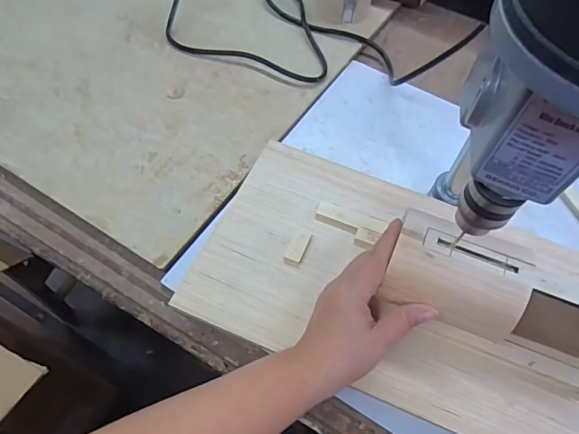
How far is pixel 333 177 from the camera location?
1.474 ft

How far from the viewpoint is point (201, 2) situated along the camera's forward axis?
620 mm

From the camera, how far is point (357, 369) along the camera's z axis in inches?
11.65

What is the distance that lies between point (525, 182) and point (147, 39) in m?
0.529

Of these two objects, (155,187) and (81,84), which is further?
(81,84)

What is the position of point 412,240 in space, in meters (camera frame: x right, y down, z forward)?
(0.092, 0.018, 0.313)

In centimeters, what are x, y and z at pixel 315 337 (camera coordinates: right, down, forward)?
(1.9, 9.0, 30.8)

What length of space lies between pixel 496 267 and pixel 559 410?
0.137m

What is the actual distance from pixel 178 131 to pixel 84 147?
10.6cm

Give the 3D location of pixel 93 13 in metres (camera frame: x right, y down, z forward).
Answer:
(-0.271, -0.280, 0.615)

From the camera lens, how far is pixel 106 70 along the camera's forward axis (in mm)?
557

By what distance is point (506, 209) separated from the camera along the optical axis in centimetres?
25.1

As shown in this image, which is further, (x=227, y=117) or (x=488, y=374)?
(x=227, y=117)

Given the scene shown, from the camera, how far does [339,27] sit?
62.0cm

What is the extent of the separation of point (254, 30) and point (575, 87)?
0.524 m

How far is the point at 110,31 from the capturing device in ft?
1.951

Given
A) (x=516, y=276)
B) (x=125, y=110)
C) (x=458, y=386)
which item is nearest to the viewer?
(x=516, y=276)

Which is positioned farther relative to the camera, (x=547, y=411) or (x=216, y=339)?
(x=216, y=339)

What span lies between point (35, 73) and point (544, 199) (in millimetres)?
579

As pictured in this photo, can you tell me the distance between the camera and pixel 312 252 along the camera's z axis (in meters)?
0.399

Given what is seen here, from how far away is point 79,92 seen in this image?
1.754 feet

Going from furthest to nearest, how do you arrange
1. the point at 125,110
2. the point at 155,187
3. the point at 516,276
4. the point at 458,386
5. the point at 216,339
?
the point at 125,110 → the point at 155,187 → the point at 216,339 → the point at 458,386 → the point at 516,276

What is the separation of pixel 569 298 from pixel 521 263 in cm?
3.9
